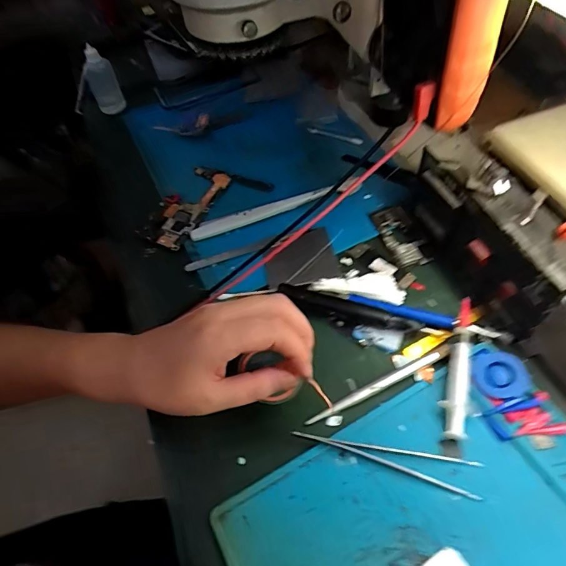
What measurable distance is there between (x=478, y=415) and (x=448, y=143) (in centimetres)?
22.1

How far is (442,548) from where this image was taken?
0.27 meters

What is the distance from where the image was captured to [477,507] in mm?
280

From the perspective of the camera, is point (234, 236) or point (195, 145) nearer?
point (234, 236)

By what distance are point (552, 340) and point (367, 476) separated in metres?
0.17

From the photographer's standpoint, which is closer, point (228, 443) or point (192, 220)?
point (228, 443)

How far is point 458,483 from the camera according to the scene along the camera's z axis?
28.9 centimetres

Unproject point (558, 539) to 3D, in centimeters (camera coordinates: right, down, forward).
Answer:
(17.1, 15.9, 26.6)

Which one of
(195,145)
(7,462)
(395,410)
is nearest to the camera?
(395,410)

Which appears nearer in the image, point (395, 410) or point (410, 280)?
point (395, 410)

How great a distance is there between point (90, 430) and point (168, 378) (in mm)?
997

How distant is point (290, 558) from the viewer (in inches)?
10.68

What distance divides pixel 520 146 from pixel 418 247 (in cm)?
12.0

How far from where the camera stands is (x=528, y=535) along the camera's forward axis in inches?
10.56

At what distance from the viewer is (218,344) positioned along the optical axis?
27.2cm

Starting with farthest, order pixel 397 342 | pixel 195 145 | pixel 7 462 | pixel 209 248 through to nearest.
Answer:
pixel 7 462, pixel 195 145, pixel 209 248, pixel 397 342

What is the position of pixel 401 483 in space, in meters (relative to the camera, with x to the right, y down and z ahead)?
(0.081, 0.137, 0.292)

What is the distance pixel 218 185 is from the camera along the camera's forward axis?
1.577ft

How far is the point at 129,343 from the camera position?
0.31 meters

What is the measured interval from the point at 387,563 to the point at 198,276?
275 mm

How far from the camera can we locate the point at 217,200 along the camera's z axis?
469mm

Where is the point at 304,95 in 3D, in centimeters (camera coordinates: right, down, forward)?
(2.9, -25.0, 57.1)

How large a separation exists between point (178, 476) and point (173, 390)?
3.13 inches
